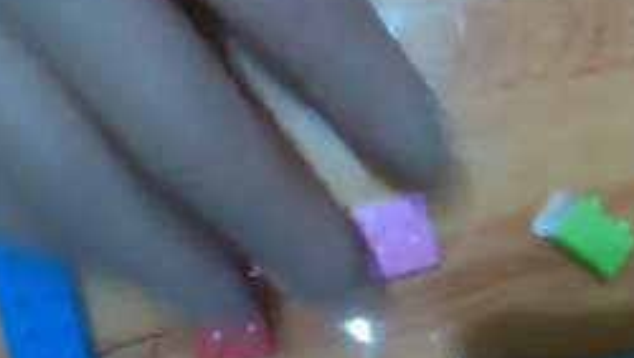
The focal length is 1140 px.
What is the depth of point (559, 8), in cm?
25.7
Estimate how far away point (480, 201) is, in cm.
26.0
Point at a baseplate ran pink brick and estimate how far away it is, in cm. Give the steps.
Pixel: (394, 222)
Edges: (387, 202), (405, 273)
Size in pixels = √((405 - 387)² + (273 - 202)²) = 73 px
Physical size ≈ 1.6 cm
Distance = focal length × physical size / size in pixels = 1140 × 1.6 / 73 = 25.0 cm
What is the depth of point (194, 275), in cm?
21.1
